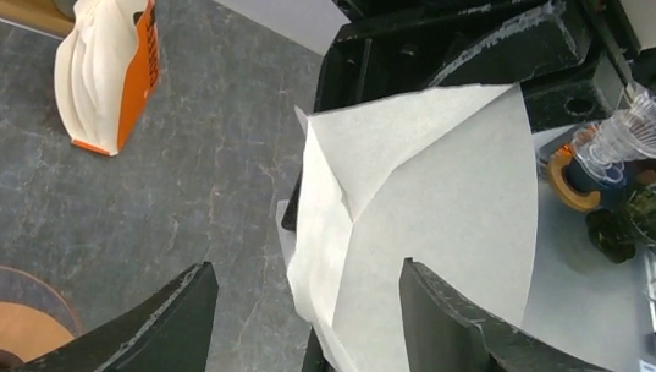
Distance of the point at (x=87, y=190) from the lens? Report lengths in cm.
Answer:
55.5 centimetres from the camera.
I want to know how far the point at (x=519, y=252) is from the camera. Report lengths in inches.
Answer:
Looks like 6.5 inches.
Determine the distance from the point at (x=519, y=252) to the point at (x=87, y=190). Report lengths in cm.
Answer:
Around 50.3 centimetres.
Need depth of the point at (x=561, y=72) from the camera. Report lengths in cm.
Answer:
16.6 centimetres.
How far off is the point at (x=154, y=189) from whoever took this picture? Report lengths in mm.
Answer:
Close to 589 millimetres.
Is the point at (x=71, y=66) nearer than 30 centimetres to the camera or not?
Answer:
no
